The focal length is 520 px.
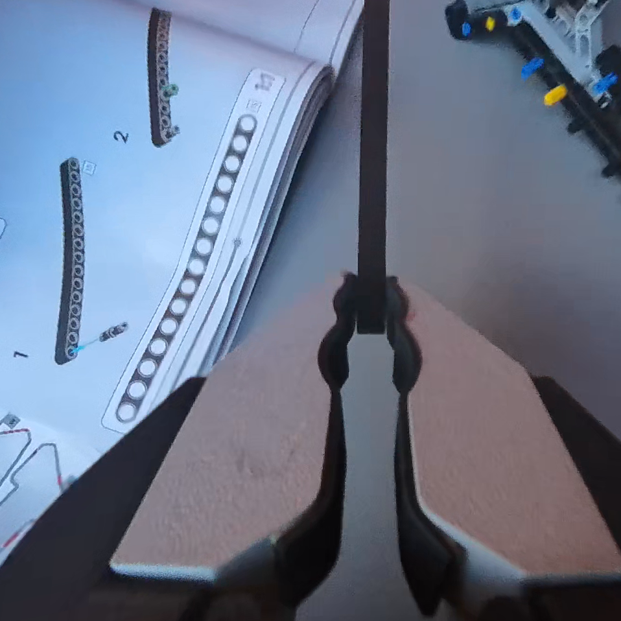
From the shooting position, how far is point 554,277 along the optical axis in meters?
0.20

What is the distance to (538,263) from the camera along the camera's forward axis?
0.682 ft

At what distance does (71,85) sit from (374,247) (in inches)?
5.46

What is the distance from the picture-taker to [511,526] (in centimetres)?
6.6

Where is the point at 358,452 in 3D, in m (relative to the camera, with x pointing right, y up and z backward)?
(0.018, -0.050, -0.182)

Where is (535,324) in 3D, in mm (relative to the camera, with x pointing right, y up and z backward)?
(90, -6, -198)

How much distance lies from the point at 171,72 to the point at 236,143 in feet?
0.12

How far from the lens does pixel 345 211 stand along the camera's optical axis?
0.22 m

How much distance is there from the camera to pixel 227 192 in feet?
0.65

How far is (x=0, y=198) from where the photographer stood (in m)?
0.21

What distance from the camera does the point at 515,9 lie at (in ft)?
0.74

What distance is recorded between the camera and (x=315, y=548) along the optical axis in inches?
2.80

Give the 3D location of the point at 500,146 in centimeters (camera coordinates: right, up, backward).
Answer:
(8.8, 7.4, -23.0)

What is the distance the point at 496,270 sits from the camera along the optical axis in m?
0.21
